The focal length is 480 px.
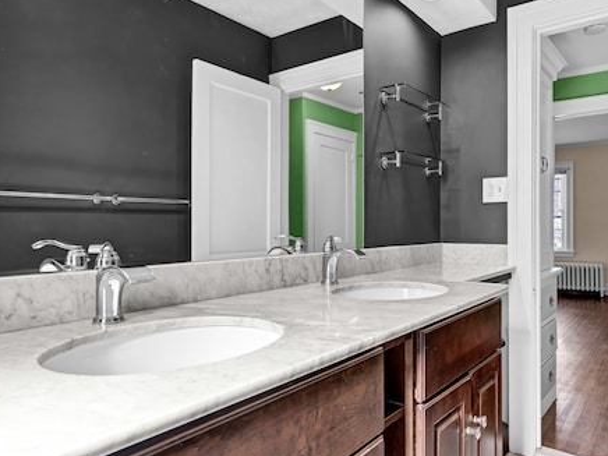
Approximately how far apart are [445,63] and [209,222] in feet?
5.74

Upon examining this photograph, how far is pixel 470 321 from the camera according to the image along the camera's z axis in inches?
51.9

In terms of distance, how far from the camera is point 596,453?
2.14m

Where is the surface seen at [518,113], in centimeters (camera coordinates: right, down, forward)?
(99, -53, 217)

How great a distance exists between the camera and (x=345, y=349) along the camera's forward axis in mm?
814

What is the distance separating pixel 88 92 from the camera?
1.06 metres

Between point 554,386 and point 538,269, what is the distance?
39.7 inches

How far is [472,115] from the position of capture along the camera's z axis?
7.77 ft

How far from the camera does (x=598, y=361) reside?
3550 mm

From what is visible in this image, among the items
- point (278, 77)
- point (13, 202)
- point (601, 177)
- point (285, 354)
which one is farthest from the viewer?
point (601, 177)

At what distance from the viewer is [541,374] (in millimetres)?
2449

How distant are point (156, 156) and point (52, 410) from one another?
2.47ft

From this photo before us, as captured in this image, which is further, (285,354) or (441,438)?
(441,438)

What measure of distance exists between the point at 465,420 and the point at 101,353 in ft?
3.11

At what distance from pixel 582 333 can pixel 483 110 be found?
3.16m

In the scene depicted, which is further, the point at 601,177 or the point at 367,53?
the point at 601,177

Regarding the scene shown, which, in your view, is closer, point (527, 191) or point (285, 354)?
point (285, 354)

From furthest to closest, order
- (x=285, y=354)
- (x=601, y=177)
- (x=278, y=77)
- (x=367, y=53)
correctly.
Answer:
(x=601, y=177)
(x=367, y=53)
(x=278, y=77)
(x=285, y=354)

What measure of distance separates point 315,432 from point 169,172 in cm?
73

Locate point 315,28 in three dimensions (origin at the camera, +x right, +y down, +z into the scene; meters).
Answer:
(0.04, -0.69, 1.65)

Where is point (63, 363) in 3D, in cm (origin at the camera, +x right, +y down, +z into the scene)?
(-41, 23, 84)

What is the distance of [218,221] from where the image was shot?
1349 mm

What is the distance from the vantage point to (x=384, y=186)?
2.10 m
